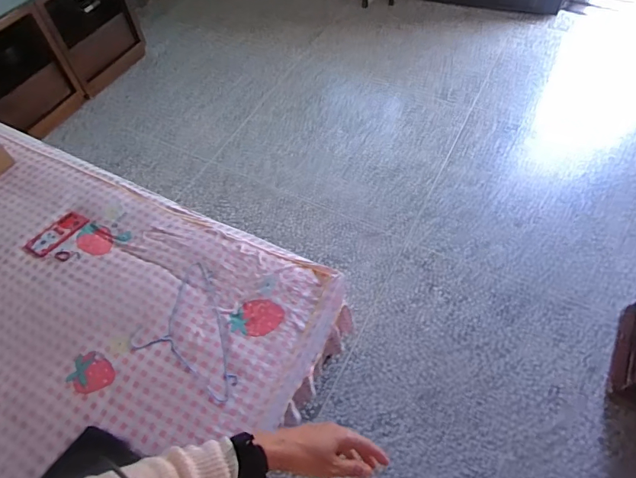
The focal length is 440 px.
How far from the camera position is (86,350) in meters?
1.11

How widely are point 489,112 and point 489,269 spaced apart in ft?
3.15

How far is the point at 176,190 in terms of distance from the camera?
2.11 meters

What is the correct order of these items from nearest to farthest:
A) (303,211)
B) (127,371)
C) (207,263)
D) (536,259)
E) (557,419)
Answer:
1. (127,371)
2. (207,263)
3. (557,419)
4. (536,259)
5. (303,211)

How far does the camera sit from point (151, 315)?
1.15 m

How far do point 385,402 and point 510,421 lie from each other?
40.6 centimetres

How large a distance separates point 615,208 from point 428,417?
4.120 ft

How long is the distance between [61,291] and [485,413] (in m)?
1.36

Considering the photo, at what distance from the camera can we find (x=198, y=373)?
3.449ft

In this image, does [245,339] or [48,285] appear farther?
[48,285]

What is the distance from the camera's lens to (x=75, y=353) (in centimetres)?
110.6

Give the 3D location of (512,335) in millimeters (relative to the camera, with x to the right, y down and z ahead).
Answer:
(708, 352, 1589)

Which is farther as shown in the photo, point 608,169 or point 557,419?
point 608,169

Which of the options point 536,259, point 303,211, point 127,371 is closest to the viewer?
point 127,371

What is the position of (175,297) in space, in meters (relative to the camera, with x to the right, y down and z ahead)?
(-0.387, 0.159, 1.186)

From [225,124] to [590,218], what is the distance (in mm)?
1811

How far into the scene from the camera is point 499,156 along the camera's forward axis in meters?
2.10

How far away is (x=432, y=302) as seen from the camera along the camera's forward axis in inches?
66.26

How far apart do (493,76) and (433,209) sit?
1.04 metres

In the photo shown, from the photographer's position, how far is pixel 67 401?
1045 millimetres

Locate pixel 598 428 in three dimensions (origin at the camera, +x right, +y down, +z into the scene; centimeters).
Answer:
(89.2, 60.3, 138.8)

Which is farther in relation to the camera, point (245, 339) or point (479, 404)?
point (479, 404)

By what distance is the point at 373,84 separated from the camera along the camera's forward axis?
2.46 metres
